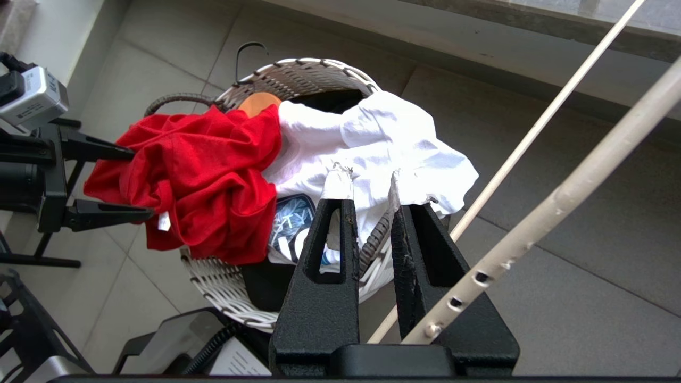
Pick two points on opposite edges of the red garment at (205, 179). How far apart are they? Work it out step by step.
Actual size ~ 21.3 cm
Edges: (93, 170), (274, 186)
Size in pixels = sqrt((274 - 93)**2 + (186 - 170)**2) = 182 px
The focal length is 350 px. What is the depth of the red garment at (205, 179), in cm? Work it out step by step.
Distance from the camera = focal length * actual size / size in pixels = 350 * 21.3 / 182 = 41.0 cm
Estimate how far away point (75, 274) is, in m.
1.22
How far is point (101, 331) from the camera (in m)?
1.11
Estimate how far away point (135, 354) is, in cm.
67.4
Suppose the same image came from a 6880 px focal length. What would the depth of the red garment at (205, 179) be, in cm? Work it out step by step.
Distance from the camera = focal length * actual size / size in pixels = 6880 * 21.3 / 182 = 805.2 cm
